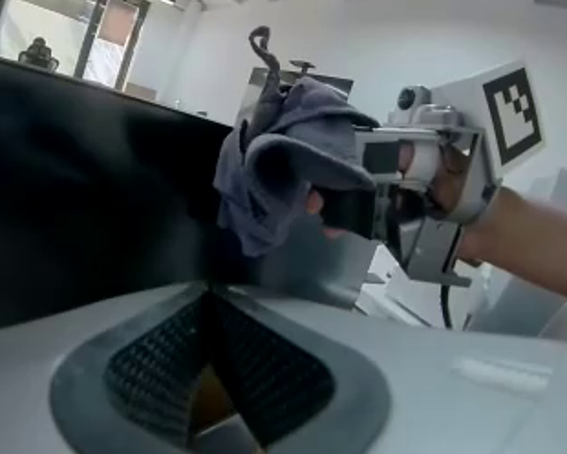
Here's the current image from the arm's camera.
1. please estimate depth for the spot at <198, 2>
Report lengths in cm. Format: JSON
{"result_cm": 367.3}
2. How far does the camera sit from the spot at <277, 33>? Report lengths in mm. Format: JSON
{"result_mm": 2796}
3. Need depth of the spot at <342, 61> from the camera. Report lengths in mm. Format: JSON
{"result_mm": 2364}
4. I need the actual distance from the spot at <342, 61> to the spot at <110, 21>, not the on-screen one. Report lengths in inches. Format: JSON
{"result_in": 163.0}
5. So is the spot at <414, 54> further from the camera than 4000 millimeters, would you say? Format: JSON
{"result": false}
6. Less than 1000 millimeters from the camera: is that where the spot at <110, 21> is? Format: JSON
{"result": false}
